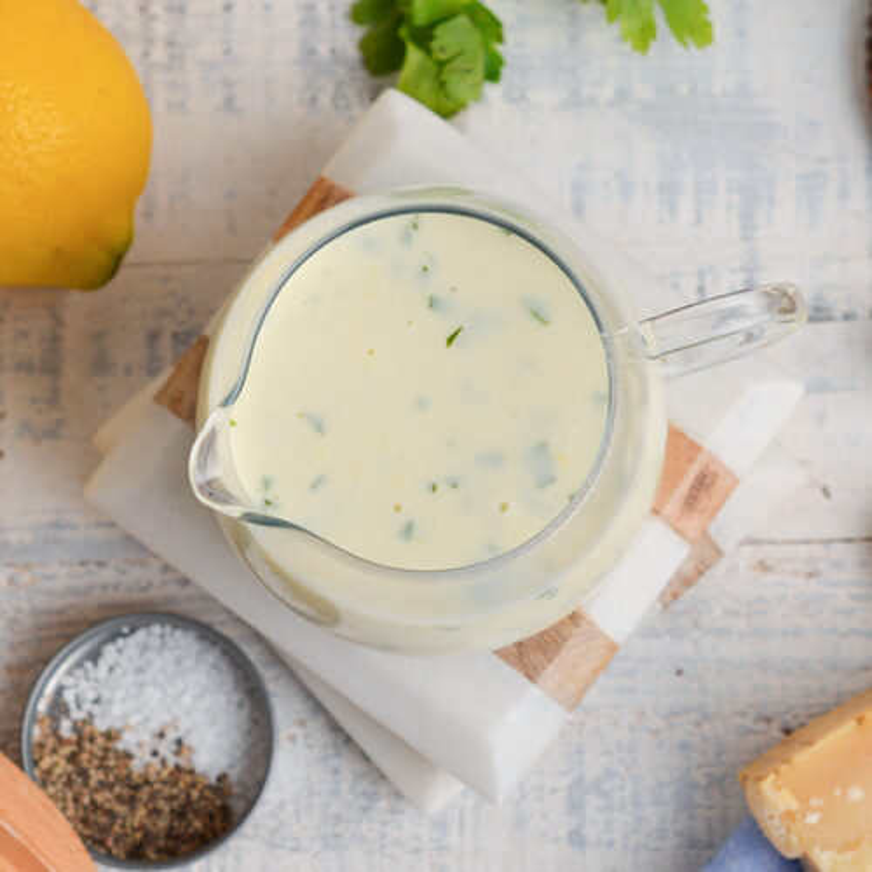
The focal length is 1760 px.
The coarse sea salt at (170, 703) lies at roughly 38.9cm from the camera.
Measured across, the creamy white sauce at (422, 395) comes to 6.6cm.
To fit around the glass pitcher at (545, 555), the fingers should spread 10.5cm.
The width across the coarse sea salt at (170, 703) works out to 4.5cm.
Along its longest axis, the pile of black pepper at (128, 796) measures 4.5cm.
Looking through the camera, the creamy white sauce at (422, 395) is about 29.9cm away.
Measured across, the glass rim at (464, 211) comes to 6.8cm.
